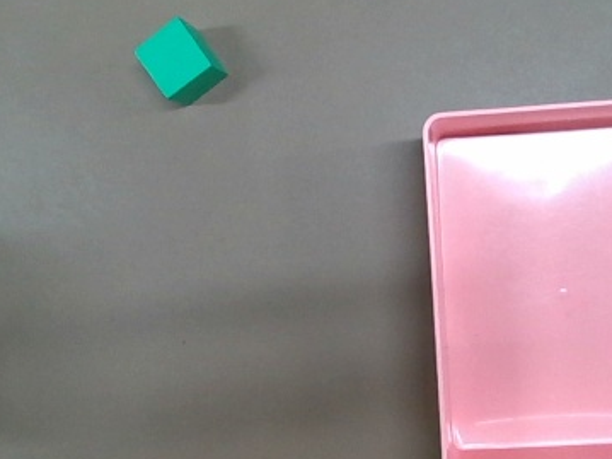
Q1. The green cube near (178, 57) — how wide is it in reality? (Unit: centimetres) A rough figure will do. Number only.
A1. 5

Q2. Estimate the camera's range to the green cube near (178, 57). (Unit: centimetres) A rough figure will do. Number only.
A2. 55

